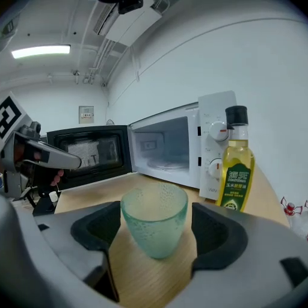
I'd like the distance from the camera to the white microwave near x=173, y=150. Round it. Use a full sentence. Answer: By my estimate, the white microwave near x=173, y=150 is 23in from the camera.
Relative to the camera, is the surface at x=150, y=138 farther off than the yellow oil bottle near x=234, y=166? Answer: yes
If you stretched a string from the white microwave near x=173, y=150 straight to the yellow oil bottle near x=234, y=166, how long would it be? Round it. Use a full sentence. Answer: The actual distance between the white microwave near x=173, y=150 and the yellow oil bottle near x=234, y=166 is close to 19in.
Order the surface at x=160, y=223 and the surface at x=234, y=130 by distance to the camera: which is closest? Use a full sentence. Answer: Looking at the surface at x=160, y=223 and the surface at x=234, y=130, what sits nearer the lens is the surface at x=160, y=223.
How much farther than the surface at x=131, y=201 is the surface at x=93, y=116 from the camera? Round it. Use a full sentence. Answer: Measured from the camera, the surface at x=93, y=116 sits behind the surface at x=131, y=201 by 87in.
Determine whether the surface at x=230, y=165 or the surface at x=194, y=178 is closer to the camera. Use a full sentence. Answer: Between the surface at x=194, y=178 and the surface at x=230, y=165, the nearer to the camera turns out to be the surface at x=230, y=165.
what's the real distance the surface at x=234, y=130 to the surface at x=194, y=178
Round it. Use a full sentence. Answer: The 3D distance between the surface at x=234, y=130 and the surface at x=194, y=178 comes to 7in.
